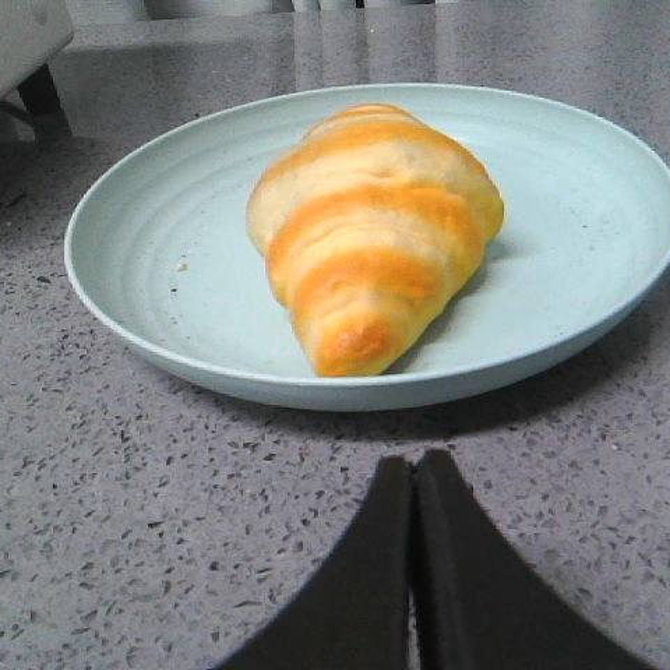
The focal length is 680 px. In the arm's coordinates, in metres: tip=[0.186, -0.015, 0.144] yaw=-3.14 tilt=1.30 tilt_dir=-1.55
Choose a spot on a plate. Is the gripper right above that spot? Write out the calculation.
Plate: pixel (164, 264)
Where the gripper would land: (436, 630)
Gap right in the picture ≈ -0.091 m
Gap up in the picture ≈ 0.135 m
Picture right, in the arm's axes = (cos(yaw), sin(yaw)) = (cos(-3.14), sin(-3.14)) = (-1.000, -0.002)
Picture up, in the arm's axes = (-sin(yaw), cos(yaw)) = (0.002, -1.000)
Move = gap right × picture right + gap up × picture up = -0.091 × (-1.000, -0.002) + 0.135 × (0.002, -1.000) = (0.091, -0.135) m
Target = tip + move = (0.186, -0.015) + (0.091, -0.135) = (0.277, -0.150) m
Length of the move = √(0.091² + (-0.135)²) = 0.163 m
Lined up (within 0.02 m)? 0.163 ≥ 0.02, so no
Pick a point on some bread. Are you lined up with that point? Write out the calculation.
Bread: pixel (374, 217)
Where the gripper would land: (436, 630)
Gap right in the picture ≈ -0.011 m
Gap up in the picture ≈ 0.100 m
Picture right, in the arm's axes = (cos(yaw), sin(yaw)) = (cos(-3.14), sin(-3.14)) = (-1.000, -0.002)
Picture up, in the arm's axes = (-sin(yaw), cos(yaw)) = (0.002, -1.000)
Move = gap right × picture right + gap up × picture up = -0.011 × (-1.000, -0.002) + 0.100 × (0.002, -1.000) = (0.011, -0.100) m
Target = tip + move = (0.186, -0.015) + (0.011, -0.100) = (0.197, -0.115) m
Length of the move = √(0.011² + (-0.100)²) = 0.101 m
Lined up (within 0.02 m)? 0.101 ≥ 0.02, so no
